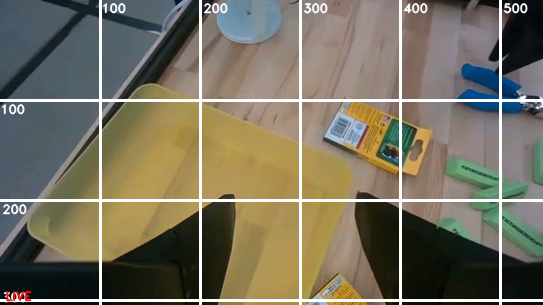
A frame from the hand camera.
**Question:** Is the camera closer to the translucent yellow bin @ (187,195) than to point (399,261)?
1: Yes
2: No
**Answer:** 2

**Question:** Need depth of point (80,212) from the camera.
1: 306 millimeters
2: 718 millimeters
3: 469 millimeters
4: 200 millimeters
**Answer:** 1

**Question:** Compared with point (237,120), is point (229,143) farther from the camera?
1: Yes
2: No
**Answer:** 1

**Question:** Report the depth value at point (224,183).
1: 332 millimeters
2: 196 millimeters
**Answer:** 1

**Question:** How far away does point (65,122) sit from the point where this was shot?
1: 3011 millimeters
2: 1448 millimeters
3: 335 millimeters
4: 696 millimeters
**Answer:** 2

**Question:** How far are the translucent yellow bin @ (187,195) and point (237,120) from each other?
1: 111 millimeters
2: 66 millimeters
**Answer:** 1

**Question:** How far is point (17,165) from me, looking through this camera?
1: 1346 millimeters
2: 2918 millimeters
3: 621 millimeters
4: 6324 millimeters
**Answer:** 1

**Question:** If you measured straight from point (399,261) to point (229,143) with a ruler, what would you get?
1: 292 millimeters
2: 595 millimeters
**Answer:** 1

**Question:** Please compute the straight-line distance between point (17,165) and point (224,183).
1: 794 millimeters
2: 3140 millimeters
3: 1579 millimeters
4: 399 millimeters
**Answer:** 3

